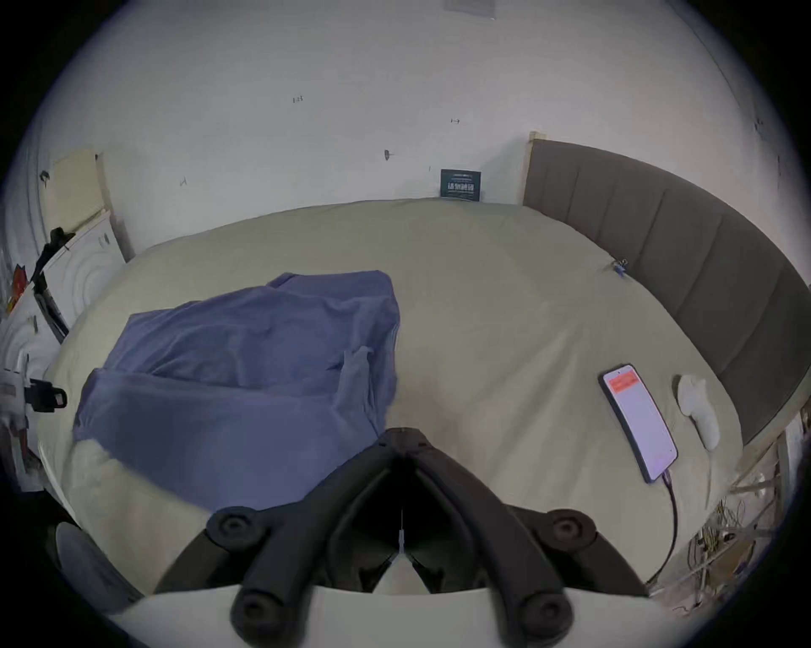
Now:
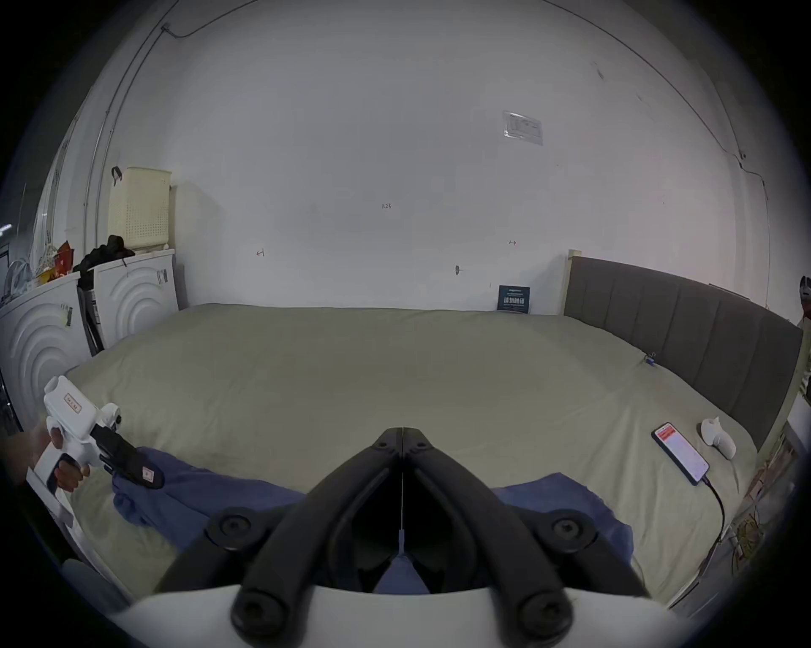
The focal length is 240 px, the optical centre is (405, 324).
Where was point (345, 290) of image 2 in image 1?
[268, 195]
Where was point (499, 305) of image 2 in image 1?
[441, 191]
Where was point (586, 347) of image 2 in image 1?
[529, 238]
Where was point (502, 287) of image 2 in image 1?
[445, 172]
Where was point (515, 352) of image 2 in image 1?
[425, 239]
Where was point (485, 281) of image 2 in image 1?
[423, 166]
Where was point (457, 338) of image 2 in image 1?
[362, 228]
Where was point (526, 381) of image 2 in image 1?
[417, 274]
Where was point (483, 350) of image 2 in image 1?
[383, 238]
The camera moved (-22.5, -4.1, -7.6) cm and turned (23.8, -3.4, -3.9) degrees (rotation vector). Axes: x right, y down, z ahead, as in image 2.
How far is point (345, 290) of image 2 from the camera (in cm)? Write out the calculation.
Same point in image 1: (268, 195)
Lens distortion: too large to triangulate
Depth ≈ 109.6 cm
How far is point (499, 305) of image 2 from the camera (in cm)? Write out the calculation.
Same point in image 1: (441, 191)
Lens distortion: too large to triangulate
Depth ≈ 113.3 cm
